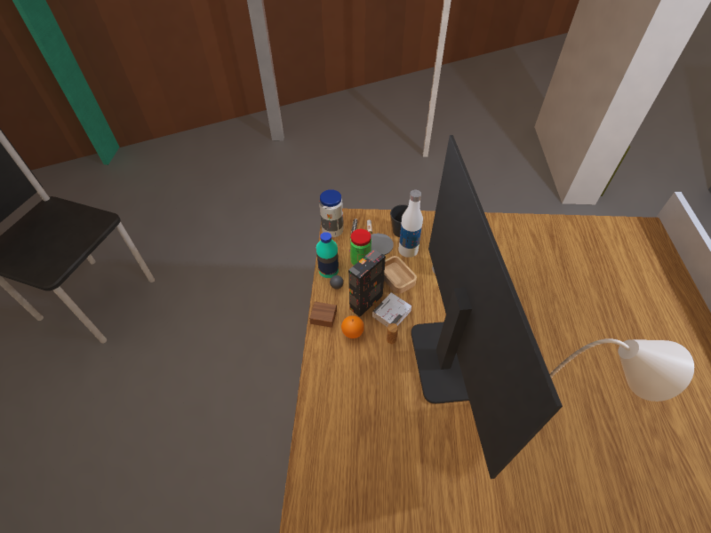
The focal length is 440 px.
(1) Give me the difference in range between the spot at pixel (245, 335) and the tray at (398, 275), the first being farther.
A: 5 feet
B: 11 feet
C: 1 foot
D: 3 feet
Solution: D: 3 feet
(2) Where along the depth axis is the spot at pixel (699, 5), counting from the camera?
A: 3 feet
B: 6 feet
Solution: B: 6 feet
(3) What's the range from the camera to the spot at pixel (329, 216)?
A: 3 feet
B: 4 feet
Solution: B: 4 feet
(4) The box at (366, 282): less than 2.7 feet from camera?
A: Yes
B: No
Solution: B: No
(5) Answer this for the image: the spot at pixel (193, 401) closer to the camera than the jar at (360, 245)?
A: No
B: Yes
Solution: A: No
(6) How far back from the lens is the spot at pixel (648, 334)?
A: 4 feet
B: 2 feet
Solution: A: 4 feet
(7) farther from camera: the spot at pixel (618, 105) or the spot at pixel (573, 313)?
A: the spot at pixel (618, 105)
B: the spot at pixel (573, 313)
Solution: A: the spot at pixel (618, 105)
